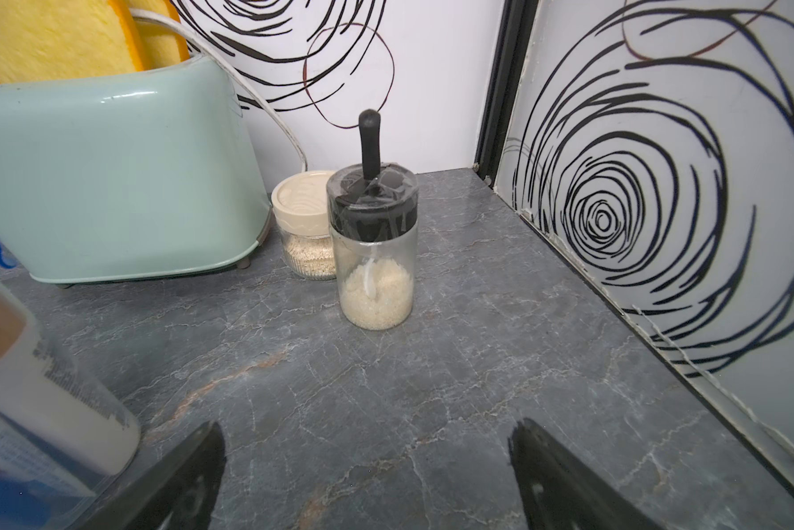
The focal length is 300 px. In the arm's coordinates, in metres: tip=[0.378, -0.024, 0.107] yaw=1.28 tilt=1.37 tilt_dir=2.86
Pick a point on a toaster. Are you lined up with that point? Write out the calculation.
Toaster: pixel (103, 169)
Spot straight below the gripper: (380, 527)
Offset right in the picture ≈ -0.197 m
Offset up in the picture ≈ 0.170 m
Picture right, in the arm's axes = (cos(yaw), sin(yaw)) = (cos(1.28), sin(1.28)) = (0.287, 0.958)
Picture up, in the arm's axes = (-sin(yaw), cos(yaw)) = (-0.958, 0.287)
Move = offset right · picture right + offset up · picture up = -0.197 · (0.287, 0.958) + 0.170 · (-0.958, 0.287) = (-0.219, -0.140) m
New position = tip + move = (0.378, -0.024) + (-0.219, -0.140) = (0.159, -0.164) m
Length of the move = √((-0.219)² + (-0.140)²) = 0.260 m
Lined up (within 0.02 m)? 0.260 ≥ 0.02, so no
